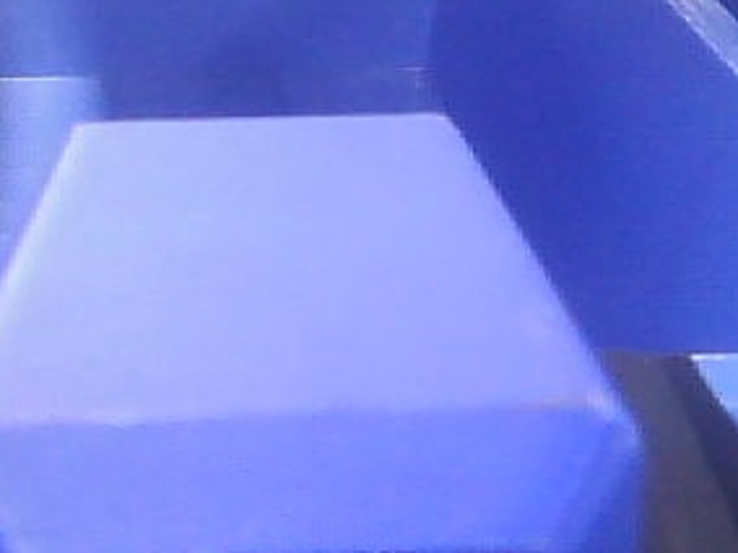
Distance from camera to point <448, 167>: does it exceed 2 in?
Yes.
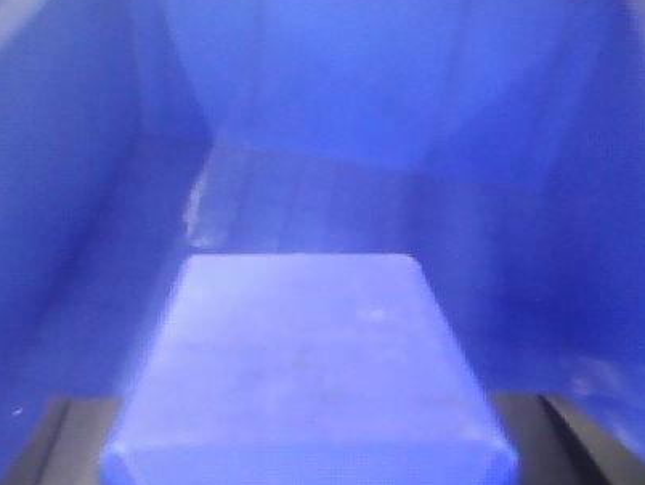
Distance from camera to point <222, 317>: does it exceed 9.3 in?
No.
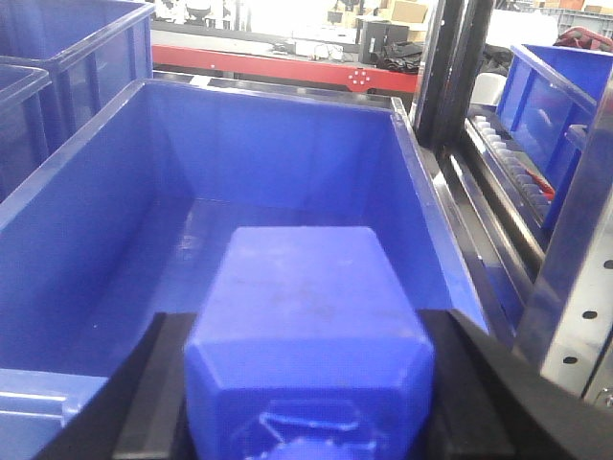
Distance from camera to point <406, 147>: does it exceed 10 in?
Yes.
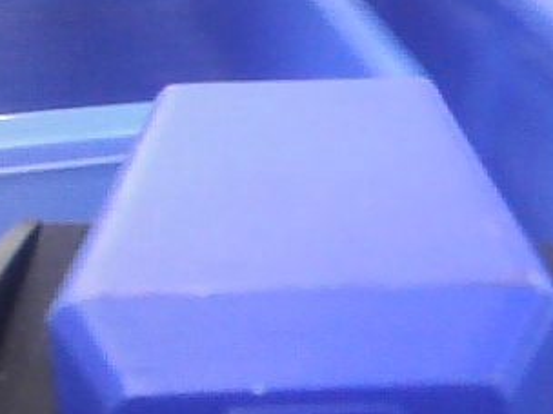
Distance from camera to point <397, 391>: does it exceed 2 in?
Yes.
